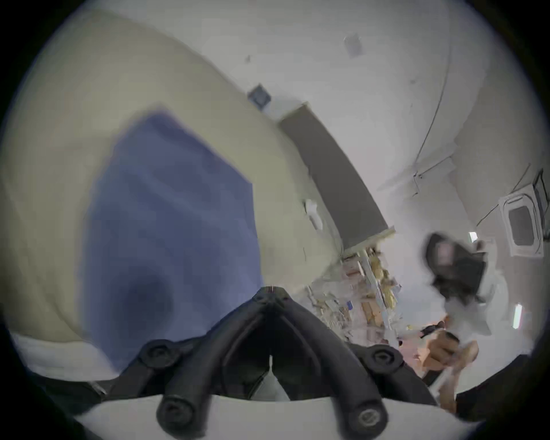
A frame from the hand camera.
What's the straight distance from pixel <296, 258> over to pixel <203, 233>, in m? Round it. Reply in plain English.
approx 0.3 m

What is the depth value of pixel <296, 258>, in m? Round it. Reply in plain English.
Maybe 0.4 m.

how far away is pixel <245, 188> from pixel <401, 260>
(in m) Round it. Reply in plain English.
approx 5.0 m

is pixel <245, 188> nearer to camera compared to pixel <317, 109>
yes

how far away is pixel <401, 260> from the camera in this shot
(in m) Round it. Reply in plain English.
Around 3.6 m.

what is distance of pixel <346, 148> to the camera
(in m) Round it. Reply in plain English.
It's 2.0 m away.

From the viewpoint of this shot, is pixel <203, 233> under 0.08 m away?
no

